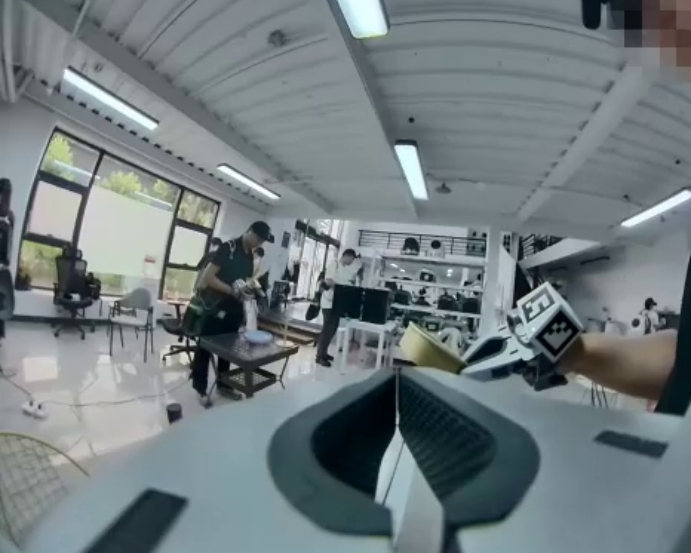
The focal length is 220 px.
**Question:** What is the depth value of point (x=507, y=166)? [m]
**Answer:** 1.989 m

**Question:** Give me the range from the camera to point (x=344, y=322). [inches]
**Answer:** 125.1 in

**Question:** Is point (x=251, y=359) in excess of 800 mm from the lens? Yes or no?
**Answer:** Yes

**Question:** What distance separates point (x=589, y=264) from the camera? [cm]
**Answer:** 385.0 cm

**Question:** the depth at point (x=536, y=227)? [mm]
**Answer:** 3113 mm

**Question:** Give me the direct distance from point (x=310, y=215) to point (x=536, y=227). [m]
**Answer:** 4.540 m

